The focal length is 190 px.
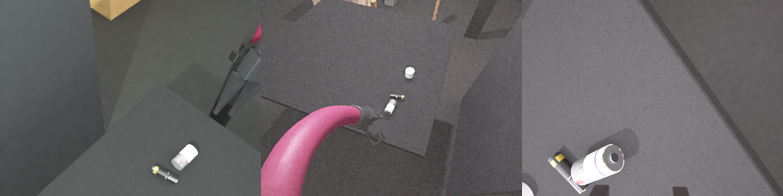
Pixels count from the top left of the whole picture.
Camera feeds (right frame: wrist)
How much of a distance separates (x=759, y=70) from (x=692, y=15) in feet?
1.25

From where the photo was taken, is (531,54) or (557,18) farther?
(531,54)

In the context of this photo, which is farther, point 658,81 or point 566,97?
point 566,97

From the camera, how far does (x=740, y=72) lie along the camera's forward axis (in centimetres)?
87.2

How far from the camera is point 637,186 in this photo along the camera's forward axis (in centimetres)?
24.6

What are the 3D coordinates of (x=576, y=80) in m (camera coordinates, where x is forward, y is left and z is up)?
(0.233, 0.091, 0.021)

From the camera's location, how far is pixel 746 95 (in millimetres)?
890

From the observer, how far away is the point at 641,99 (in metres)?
0.21

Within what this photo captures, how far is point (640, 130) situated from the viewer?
0.22m

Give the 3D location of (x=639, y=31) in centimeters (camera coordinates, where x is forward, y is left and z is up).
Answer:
(18.6, 1.3, 6.4)

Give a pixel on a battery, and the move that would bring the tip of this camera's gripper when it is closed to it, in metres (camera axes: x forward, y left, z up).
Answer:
[598,165], offset (0.102, 0.053, -0.018)

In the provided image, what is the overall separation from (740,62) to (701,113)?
77.4cm

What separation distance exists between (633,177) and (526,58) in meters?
0.21

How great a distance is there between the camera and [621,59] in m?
0.20

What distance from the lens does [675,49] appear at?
0.18 meters

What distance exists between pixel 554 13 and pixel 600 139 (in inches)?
6.16

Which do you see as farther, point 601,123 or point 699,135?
point 601,123

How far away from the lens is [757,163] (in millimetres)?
187
